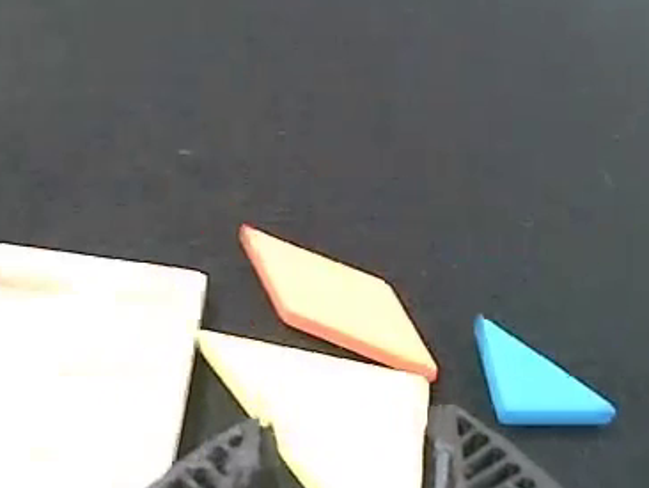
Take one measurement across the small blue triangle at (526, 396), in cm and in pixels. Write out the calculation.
True size ≈ 2.4 cm
Edges: (507, 425), (550, 360)
Size in the image = sqrt((550 - 507)^2 + (425 - 360)^2) = 78 px
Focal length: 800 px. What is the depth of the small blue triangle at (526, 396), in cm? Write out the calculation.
Depth = focal length * true size / size in the image = 800 * 2.4 / 78 = 24.6 cm
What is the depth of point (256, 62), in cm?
31.5
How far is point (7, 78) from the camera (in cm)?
28.8
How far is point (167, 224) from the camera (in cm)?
26.1
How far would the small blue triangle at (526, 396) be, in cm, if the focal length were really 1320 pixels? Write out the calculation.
Depth = focal length * true size / size in the image = 1320 * 2.4 / 78 = 40.6 cm
